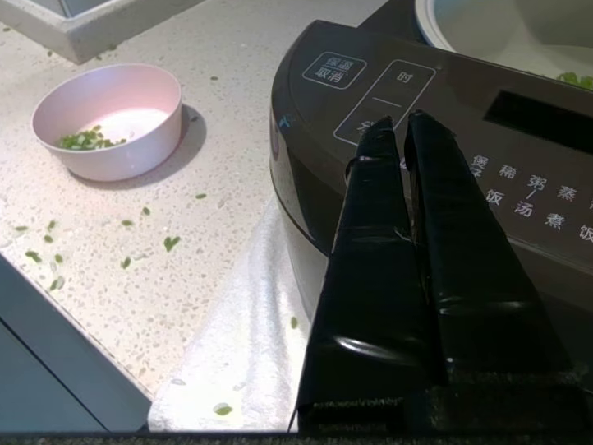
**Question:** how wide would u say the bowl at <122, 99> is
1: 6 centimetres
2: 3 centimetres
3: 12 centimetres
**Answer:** 3

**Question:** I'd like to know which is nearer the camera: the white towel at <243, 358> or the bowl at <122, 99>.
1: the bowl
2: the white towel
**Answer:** 2

